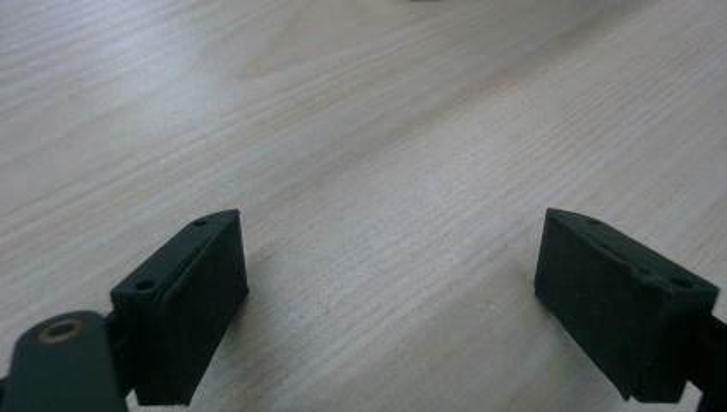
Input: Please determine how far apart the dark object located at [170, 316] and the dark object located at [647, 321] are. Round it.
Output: Approximately 9 cm.
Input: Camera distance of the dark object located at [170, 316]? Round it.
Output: Approximately 7 cm.
